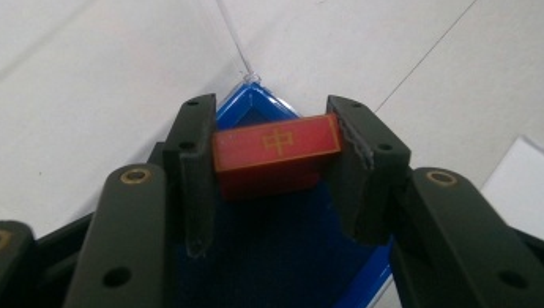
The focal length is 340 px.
between the blue tray near (355, 307) and the red block near (276, 147) which is further from camera
Answer:
blue tray
Depth to the spot at pixel (365, 286), please. [inches] Number only.
Answer:
4.4
what's the real distance the red block near (276, 147) to the blue tray near (355, 307)
[inches] Number only.
Answer:
2.5
From this vantage point, how far off is the spot at pixel (240, 27), in inches? Number only.
Answer:
6.4
So how far away from us is the spot at pixel (390, 292) in this picture, in inches? Number only.
Answer:
5.0
Depth comparison between the spot at pixel (297, 105) and the spot at pixel (314, 149): which is farther?
Answer:
spot at pixel (297, 105)
how far away is the spot at pixel (164, 32) from the camera in this shot
[inches] Number only.
Answer:
6.3
Where along the depth axis is the spot at pixel (358, 40), counting from the camera, in inches? Number only.
Answer:
6.4
